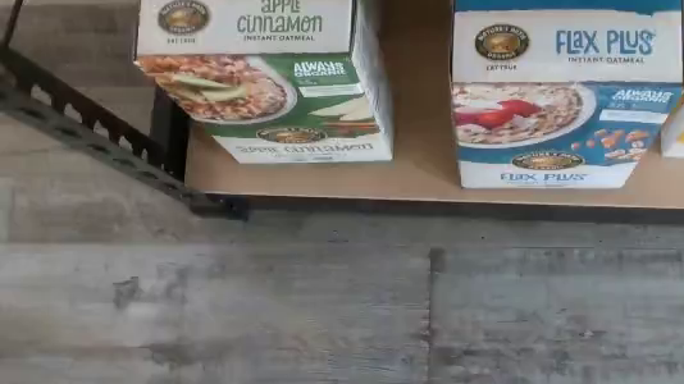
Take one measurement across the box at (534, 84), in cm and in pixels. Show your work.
Actual size: about 12.1 cm
Edge pixels: (452, 84), (682, 84)
Size in the image = 682 - 452 = 230 px
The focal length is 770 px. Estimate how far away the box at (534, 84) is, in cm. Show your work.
Depth = focal length * actual size / size in the image = 770 * 12.1 / 230 = 40.5 cm
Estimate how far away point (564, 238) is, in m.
0.69
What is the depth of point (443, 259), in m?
0.69
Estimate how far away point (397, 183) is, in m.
0.62
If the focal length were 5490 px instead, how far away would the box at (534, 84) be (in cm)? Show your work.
Depth = focal length * actual size / size in the image = 5490 * 12.1 / 230 = 288.8 cm
